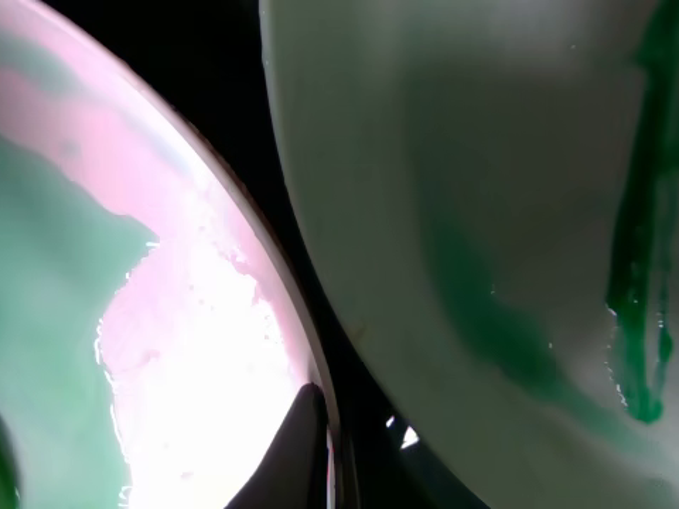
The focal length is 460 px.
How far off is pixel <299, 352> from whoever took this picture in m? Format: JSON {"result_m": 0.094}
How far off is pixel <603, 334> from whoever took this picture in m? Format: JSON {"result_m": 0.087}
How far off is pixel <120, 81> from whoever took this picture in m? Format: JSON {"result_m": 0.088}
